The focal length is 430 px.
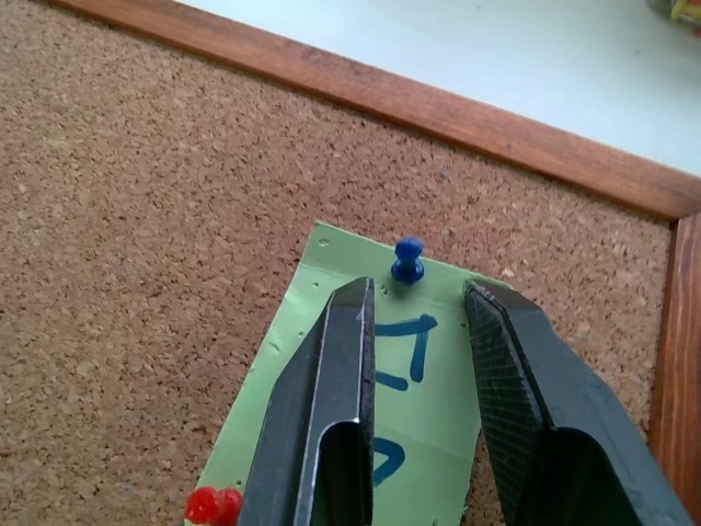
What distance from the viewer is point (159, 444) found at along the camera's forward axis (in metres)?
0.087

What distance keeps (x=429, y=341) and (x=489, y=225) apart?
3.7cm

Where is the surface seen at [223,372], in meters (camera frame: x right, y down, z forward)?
(-0.026, 0.024, 0.094)

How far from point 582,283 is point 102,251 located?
12.0 centimetres

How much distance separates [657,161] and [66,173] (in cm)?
17.4

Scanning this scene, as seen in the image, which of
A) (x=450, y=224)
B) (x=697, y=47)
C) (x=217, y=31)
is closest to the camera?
(x=450, y=224)

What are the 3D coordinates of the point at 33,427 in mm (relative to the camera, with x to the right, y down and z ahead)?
(-64, 34, 87)

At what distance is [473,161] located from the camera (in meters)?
0.124

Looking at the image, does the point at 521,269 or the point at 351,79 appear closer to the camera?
the point at 521,269

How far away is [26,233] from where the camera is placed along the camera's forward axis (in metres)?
0.106

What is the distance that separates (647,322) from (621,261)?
0.055 feet

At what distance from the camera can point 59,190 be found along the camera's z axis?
0.367 ft

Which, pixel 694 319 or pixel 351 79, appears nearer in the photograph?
pixel 694 319

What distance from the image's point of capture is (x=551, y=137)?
0.418 feet

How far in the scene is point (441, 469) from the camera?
8.8 cm

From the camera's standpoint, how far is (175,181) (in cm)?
11.5

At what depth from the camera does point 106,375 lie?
0.304 ft

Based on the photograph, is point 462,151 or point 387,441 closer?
point 387,441

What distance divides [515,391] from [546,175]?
0.259ft

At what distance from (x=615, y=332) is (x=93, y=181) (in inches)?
5.44

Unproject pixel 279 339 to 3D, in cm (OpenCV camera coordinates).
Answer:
(-1.5, 1.7, 9.8)

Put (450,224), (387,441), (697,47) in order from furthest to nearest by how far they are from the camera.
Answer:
(697,47), (450,224), (387,441)

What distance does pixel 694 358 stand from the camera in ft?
0.327
